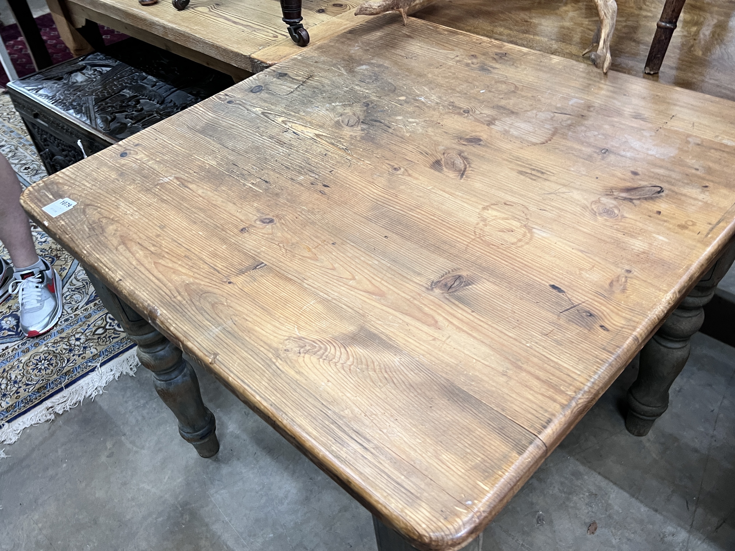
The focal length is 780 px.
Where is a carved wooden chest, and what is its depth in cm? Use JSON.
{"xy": [106, 98], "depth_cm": 215.0}
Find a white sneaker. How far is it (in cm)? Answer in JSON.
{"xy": [38, 298], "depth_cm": 210.5}
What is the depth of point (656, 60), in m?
1.516
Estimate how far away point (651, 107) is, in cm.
140.2
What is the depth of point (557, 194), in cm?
125.7
